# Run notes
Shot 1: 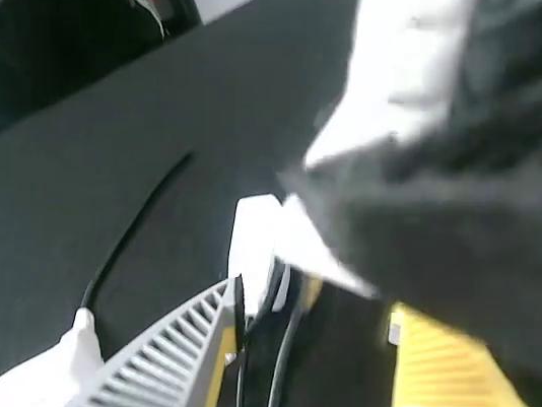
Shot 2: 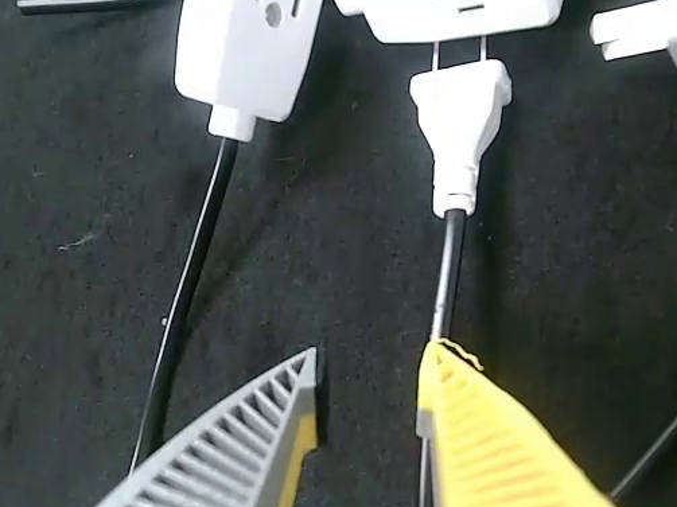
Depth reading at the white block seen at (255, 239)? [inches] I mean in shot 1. 9.0
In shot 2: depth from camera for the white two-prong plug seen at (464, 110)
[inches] 5.9
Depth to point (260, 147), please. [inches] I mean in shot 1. 12.3
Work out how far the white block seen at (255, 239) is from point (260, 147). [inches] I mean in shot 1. 3.9
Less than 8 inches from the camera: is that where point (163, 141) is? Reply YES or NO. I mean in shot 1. NO.
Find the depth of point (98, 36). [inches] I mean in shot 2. 8.8
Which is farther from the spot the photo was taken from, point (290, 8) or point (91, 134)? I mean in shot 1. point (290, 8)
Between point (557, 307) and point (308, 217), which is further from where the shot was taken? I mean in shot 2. point (308, 217)
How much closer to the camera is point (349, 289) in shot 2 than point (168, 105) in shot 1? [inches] 8.4
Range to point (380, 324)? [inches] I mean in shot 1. 8.3
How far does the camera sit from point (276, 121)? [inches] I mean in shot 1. 12.9
